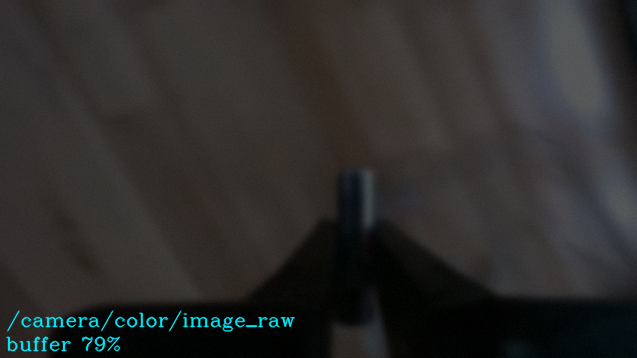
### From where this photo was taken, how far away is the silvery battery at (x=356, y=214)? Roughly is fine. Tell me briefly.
Depth: 96 mm.

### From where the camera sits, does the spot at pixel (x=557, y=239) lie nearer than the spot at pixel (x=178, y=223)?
no

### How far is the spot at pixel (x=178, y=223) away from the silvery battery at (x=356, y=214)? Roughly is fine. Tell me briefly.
Somewhere around 172 mm.

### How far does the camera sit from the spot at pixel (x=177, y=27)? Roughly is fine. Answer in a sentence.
The spot at pixel (x=177, y=27) sits about 212 mm away.

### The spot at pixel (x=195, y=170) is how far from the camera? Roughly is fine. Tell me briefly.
225 mm from the camera.

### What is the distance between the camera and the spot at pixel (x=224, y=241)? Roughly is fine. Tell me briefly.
234 mm.

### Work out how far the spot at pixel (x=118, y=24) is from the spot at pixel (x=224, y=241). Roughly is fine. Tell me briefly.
approx 158 mm

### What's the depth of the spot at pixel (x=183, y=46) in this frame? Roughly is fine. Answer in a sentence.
The spot at pixel (x=183, y=46) sits about 214 mm away.

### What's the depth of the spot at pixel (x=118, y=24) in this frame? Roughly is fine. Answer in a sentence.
It's about 205 mm away.

